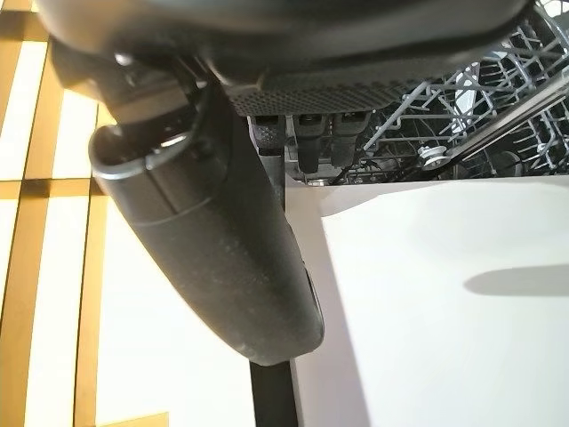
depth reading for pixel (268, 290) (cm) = 7
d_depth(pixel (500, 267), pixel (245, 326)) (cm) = 18
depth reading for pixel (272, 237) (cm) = 7
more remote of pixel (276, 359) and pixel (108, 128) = pixel (276, 359)
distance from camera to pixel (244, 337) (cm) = 8
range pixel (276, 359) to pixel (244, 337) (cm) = 2
